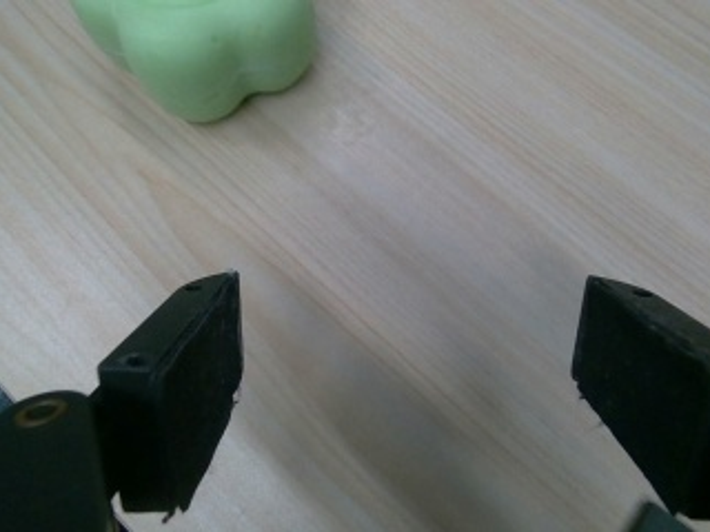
What's the camera's distance to the green block seen at x=203, y=45? Report lengths in centimeters.
Answer: ~12.0 cm
The surface at x=424, y=200 is how far from the camera? Report lengths in centimeters.
Answer: ~14.4 cm
Please determine how far apart the green block seen at x=203, y=45 and the surface at x=431, y=468 are. Report lengths in centimeters.
Answer: ~12.3 cm
As seen in the photo, which lies farther from the camera: the surface at x=336, y=510 or the surface at x=522, y=114?
Answer: The surface at x=522, y=114
